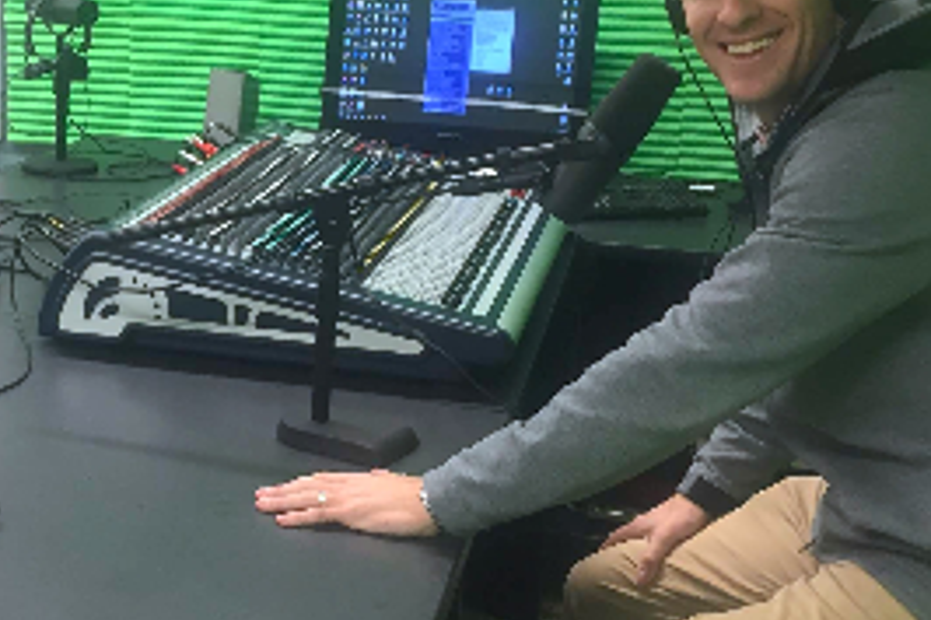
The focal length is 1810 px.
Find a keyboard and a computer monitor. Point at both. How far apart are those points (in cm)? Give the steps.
Keyboard: at (652, 197), depth: about 303.4 cm
Computer monitor: at (460, 57), depth: about 319.4 cm
Offset across the image: about 39.4 cm
Depth offset = 319.4 - 303.4 = 16.0 cm
Total distance = sqrt(offset across the image^2 + depth offset^2) = sqrt(39.4^2 + 16.0^2) = 42.5 cm
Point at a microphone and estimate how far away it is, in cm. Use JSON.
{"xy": [610, 134], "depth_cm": 185.7}
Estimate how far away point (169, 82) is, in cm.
369.0
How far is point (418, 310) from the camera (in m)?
2.01
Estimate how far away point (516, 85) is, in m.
3.17
